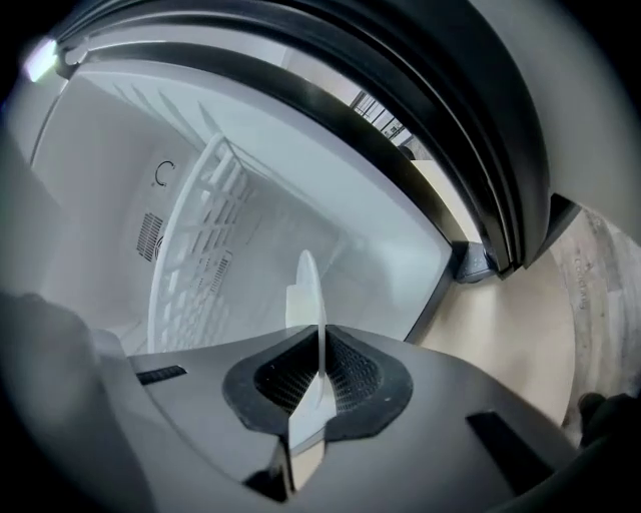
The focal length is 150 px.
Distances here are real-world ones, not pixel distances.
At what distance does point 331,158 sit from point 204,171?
3.43 inches

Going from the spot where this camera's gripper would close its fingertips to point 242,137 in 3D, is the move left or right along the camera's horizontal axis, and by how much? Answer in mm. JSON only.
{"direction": "left", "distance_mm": 40}

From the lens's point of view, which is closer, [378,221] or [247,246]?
[378,221]

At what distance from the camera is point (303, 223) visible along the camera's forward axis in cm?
26.1

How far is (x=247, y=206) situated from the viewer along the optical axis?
0.777 feet

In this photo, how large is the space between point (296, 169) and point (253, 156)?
37 mm

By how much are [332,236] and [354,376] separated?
224 millimetres

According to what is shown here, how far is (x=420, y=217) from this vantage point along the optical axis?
0.075m

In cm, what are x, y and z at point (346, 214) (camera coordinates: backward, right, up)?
(-13.1, 2.2, 3.4)

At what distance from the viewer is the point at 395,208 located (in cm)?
7.7

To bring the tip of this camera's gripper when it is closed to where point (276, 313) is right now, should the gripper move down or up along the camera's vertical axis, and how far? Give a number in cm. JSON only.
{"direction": "down", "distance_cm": 6.7}

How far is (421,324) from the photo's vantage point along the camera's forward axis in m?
0.099

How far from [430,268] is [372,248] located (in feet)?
0.252

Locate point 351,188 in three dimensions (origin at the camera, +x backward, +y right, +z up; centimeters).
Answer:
(-8.2, 1.7, 3.7)

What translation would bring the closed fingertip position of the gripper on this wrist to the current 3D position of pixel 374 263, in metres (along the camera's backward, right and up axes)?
(-0.049, 0.063, 0.042)

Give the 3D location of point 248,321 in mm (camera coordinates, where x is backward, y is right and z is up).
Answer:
(-273, -146, -138)

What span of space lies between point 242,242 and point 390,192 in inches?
9.74

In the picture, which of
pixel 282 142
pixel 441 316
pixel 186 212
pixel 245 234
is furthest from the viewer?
pixel 245 234

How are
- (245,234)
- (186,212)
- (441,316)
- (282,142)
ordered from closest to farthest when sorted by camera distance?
(282,142), (186,212), (441,316), (245,234)

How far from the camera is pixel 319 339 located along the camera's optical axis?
0.098 m

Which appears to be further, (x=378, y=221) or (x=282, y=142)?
(x=378, y=221)

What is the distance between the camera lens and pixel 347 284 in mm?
184

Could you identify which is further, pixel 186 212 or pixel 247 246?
pixel 247 246

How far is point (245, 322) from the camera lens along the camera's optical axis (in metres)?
0.271

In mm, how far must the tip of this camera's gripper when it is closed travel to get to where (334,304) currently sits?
86

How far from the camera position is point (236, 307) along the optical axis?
26.3 cm

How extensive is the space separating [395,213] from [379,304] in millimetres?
82
